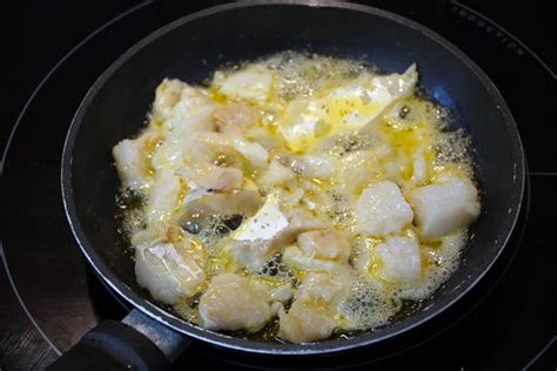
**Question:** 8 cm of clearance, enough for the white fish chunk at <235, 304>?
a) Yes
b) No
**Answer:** a) Yes

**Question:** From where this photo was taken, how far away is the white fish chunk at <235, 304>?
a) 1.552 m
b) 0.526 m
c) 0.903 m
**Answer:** b) 0.526 m

